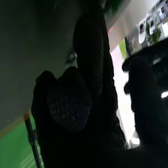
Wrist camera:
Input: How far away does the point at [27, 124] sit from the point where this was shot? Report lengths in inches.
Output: 14.8 inches or so.
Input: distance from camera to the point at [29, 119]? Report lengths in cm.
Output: It's about 38.1 centimeters away.
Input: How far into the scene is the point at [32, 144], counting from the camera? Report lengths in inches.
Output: It's roughly 14.7 inches from the lens.
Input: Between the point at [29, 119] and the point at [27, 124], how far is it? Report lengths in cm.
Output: Around 1.5 centimeters.
